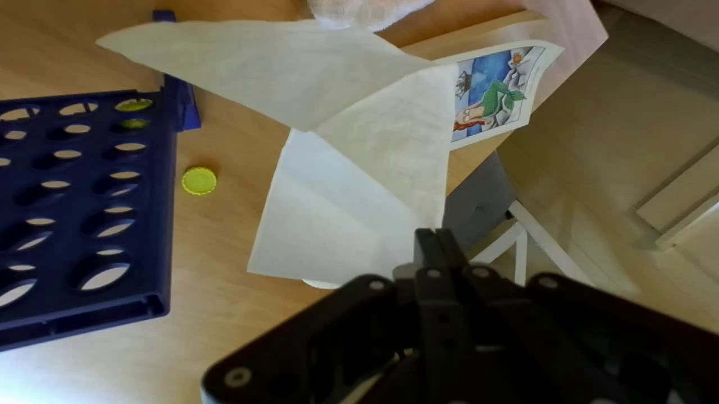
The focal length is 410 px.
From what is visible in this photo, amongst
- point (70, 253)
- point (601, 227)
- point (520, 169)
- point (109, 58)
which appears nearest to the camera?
point (70, 253)

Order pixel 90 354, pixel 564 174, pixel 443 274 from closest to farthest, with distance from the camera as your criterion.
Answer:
pixel 443 274 → pixel 90 354 → pixel 564 174

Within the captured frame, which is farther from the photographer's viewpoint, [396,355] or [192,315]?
[192,315]

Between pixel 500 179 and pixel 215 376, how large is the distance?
0.861 metres

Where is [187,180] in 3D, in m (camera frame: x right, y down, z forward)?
(-0.173, -0.024, 0.408)

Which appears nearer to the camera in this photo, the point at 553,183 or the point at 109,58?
the point at 109,58

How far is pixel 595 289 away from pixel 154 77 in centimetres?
35.7

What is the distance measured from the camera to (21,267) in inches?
7.03

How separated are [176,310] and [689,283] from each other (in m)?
0.903

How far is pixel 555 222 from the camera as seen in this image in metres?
1.038

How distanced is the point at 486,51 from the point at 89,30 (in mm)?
333

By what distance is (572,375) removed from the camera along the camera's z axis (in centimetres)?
7.6

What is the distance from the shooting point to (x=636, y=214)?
89.5 centimetres

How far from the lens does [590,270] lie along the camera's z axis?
0.945 meters

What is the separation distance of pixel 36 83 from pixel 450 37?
1.129 feet

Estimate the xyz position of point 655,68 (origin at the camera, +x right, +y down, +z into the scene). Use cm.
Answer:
(66.8, -31.1, 94.1)

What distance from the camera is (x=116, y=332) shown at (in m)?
0.517

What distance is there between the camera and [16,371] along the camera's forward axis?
0.508 meters

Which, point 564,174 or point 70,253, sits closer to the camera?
point 70,253

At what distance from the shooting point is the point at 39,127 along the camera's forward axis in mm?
257

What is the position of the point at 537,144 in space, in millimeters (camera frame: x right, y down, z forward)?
(479, -164, 1125)

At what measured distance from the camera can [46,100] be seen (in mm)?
282

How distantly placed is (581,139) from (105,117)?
41.46 inches
